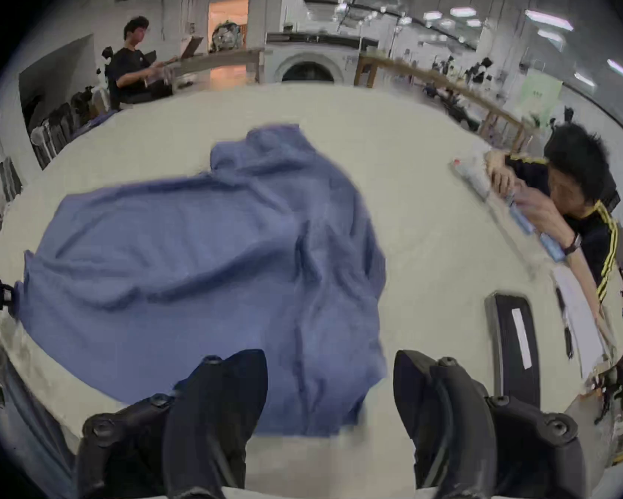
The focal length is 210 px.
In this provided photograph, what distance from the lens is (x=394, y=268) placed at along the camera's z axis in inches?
8.21

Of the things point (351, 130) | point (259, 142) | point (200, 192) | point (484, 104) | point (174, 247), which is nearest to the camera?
point (174, 247)

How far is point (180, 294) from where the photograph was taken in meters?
0.183

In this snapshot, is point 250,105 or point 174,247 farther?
point 250,105

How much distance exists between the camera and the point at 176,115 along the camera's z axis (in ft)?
1.618

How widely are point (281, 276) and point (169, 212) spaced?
180mm

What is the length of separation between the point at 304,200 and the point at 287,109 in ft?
1.287

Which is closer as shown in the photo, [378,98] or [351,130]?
[351,130]

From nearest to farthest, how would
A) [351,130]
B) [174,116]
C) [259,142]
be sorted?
[259,142], [351,130], [174,116]

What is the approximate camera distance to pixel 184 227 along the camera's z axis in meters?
0.227

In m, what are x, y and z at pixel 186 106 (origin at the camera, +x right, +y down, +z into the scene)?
(-0.442, -0.492, 0.547)

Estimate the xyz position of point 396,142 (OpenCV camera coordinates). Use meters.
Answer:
(0.182, -0.238, 0.403)

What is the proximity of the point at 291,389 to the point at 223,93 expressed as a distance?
3.044 feet

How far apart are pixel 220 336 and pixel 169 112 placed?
2.526 ft

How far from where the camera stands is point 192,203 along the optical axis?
0.250 metres

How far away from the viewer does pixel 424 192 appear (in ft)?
0.967

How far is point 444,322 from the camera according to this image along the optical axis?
173mm

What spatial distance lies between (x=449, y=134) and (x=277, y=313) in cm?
74.7

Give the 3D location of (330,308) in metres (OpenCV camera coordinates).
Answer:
(0.016, 0.050, 0.174)

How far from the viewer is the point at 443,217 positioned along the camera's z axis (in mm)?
265

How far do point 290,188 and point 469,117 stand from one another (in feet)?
14.158

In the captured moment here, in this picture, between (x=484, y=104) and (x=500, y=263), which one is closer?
(x=500, y=263)

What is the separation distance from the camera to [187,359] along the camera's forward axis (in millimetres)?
149
